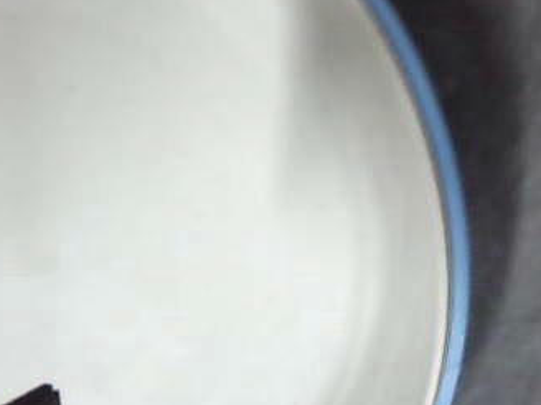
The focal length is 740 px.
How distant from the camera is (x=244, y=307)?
0.19 m

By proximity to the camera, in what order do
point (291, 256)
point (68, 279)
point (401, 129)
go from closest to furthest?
1. point (401, 129)
2. point (291, 256)
3. point (68, 279)

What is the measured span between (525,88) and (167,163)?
3.49 inches

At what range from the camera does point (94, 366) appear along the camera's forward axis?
0.21 m

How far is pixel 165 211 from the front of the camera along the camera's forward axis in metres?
0.19

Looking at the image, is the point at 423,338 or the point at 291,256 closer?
the point at 423,338

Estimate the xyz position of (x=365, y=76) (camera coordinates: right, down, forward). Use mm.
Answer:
(21, -28, 164)

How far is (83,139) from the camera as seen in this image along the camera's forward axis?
19.7 centimetres

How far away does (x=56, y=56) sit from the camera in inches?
7.70

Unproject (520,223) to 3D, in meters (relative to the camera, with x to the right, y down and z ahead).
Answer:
(0.058, 0.005, 0.168)

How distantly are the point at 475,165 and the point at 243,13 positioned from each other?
0.07m

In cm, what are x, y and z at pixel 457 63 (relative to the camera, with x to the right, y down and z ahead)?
(4.2, -3.2, 16.6)

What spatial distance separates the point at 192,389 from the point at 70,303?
4.1 centimetres

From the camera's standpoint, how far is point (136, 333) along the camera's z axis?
0.20 metres

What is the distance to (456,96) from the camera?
16.8 cm

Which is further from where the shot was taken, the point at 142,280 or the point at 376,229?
the point at 142,280

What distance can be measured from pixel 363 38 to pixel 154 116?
0.06 meters

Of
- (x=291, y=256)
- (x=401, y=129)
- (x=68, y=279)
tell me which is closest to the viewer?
(x=401, y=129)

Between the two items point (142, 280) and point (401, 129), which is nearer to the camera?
point (401, 129)

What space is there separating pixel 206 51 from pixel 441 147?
2.58 inches

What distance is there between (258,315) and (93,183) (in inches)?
2.16

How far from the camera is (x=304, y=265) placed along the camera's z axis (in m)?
0.18

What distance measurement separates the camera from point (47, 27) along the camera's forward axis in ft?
0.64
